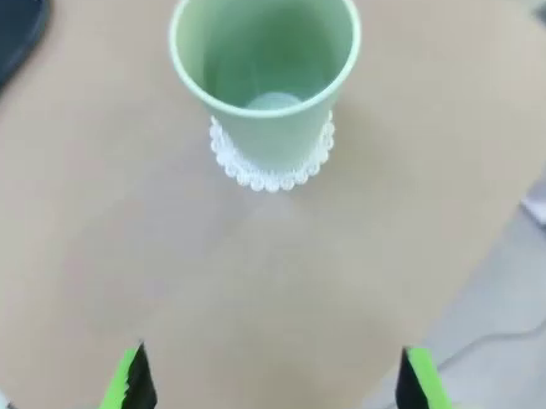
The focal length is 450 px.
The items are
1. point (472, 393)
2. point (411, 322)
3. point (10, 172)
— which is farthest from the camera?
point (472, 393)

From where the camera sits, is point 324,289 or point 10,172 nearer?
point 324,289

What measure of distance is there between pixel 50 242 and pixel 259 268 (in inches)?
7.09

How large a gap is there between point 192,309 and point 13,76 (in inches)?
11.18

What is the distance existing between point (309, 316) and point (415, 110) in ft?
0.603

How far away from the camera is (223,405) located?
326 millimetres

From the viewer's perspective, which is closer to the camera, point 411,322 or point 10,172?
point 411,322

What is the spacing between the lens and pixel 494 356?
43.49 inches

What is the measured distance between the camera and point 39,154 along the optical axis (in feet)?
1.184

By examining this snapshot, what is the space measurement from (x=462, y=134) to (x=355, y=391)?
222 mm

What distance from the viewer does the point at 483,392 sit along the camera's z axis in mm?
1093

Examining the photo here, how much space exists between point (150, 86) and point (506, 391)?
1.231 m

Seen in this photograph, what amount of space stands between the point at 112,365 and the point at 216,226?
0.143m

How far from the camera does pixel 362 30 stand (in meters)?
0.361

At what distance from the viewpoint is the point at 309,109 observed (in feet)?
0.632

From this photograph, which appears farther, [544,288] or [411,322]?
[544,288]

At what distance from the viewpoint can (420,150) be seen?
344mm

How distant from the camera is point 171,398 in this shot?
0.328 m

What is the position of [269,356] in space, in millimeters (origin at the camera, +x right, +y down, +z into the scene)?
(-2, 115, 329)

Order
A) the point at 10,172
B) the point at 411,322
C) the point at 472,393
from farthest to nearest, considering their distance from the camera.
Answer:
1. the point at 472,393
2. the point at 10,172
3. the point at 411,322

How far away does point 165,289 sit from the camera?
1.114 ft

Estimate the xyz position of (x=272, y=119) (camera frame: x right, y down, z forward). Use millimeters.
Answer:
(0, -37, 192)

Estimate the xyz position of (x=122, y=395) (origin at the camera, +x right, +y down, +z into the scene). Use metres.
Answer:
(-0.042, 0.053, 0.113)
